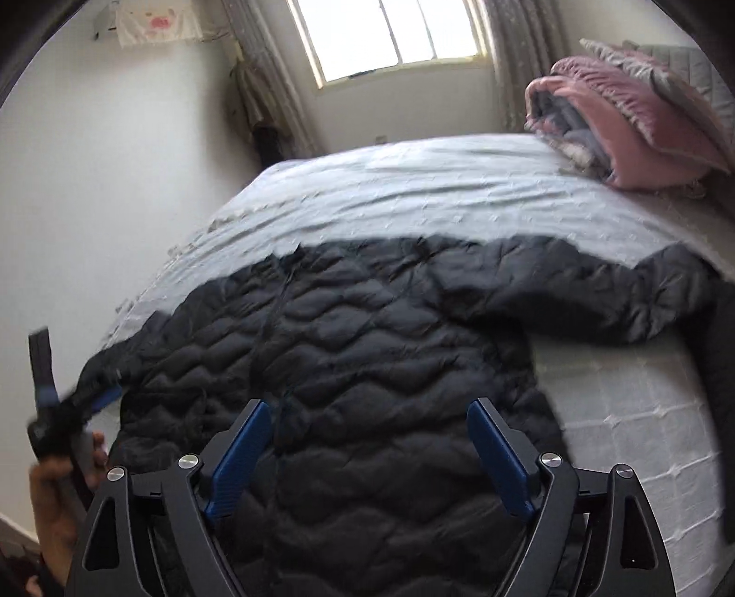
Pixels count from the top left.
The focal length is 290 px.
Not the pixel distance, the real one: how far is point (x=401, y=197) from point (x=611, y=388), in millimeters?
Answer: 608 millimeters
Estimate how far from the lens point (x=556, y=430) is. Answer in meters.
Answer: 0.181 meters
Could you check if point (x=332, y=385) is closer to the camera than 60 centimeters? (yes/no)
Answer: yes
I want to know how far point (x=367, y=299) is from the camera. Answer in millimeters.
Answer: 370 millimeters
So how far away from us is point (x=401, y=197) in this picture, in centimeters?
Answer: 68.4 centimeters
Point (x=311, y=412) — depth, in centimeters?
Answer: 25.7 centimeters
